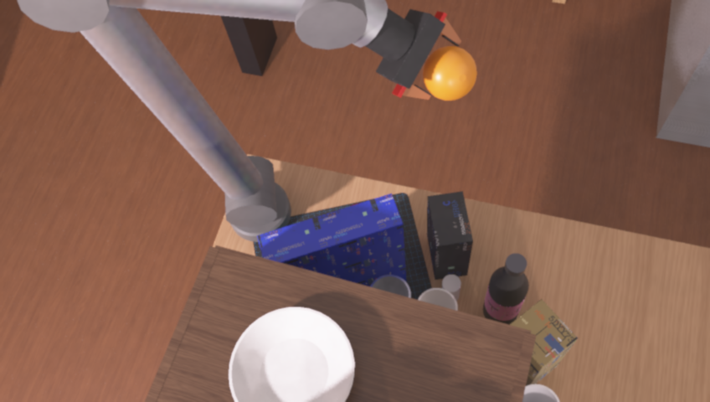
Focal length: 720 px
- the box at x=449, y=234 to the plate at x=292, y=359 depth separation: 28.7 cm
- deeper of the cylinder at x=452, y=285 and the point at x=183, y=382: The cylinder at x=452, y=285
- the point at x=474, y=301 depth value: 124.2 cm
